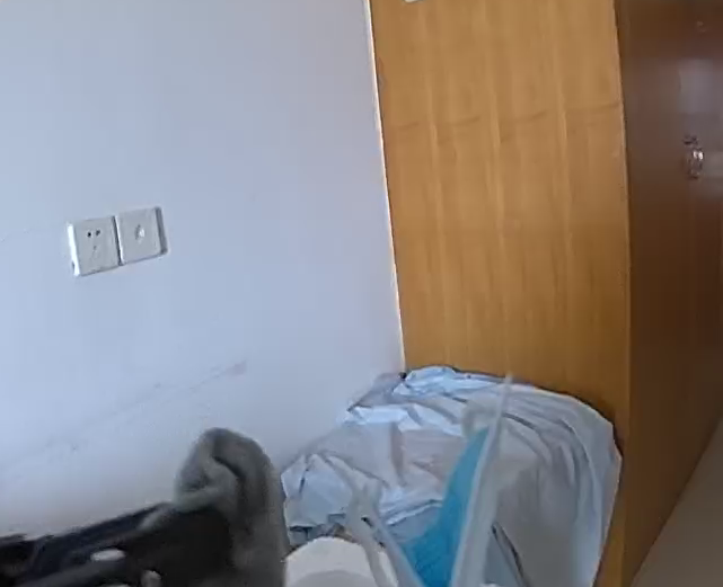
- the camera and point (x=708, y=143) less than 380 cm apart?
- yes
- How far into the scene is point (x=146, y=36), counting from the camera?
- 112 cm
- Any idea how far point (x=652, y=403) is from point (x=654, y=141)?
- 63 cm
